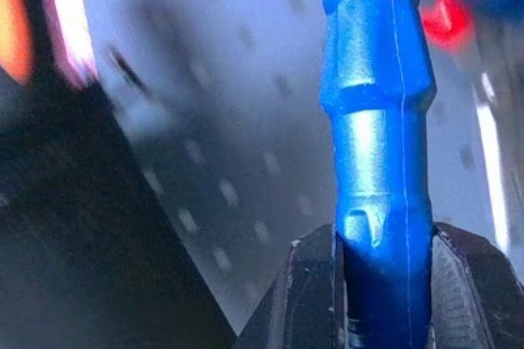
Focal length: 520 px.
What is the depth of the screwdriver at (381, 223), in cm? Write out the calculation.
True size: about 1.8 cm
Edges: (336, 224), (432, 223)
Size in the image = sqrt((432 - 336)^2 + (224 - 223)^2) = 96 px
Distance from the camera = focal length * true size / size in the image = 520 * 1.8 / 96 = 9.8 cm
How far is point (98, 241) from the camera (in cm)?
15.5
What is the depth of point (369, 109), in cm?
9.7
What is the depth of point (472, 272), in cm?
7.9
